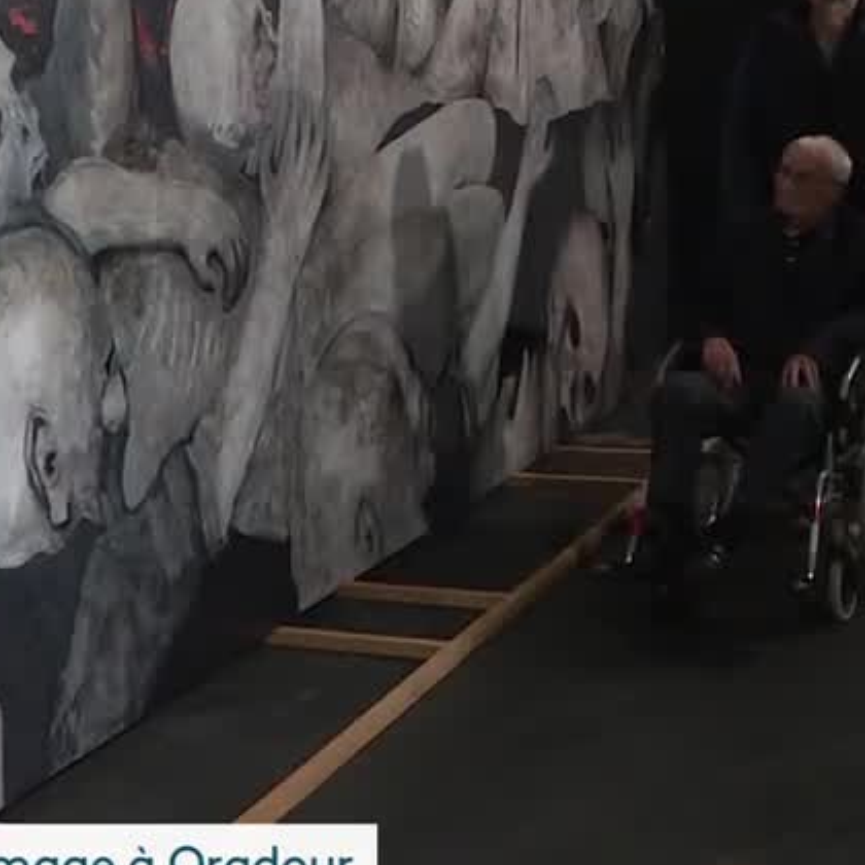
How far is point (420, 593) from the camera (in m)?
4.219
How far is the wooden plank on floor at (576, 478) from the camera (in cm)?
525.2
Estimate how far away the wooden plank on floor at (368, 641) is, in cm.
389.3
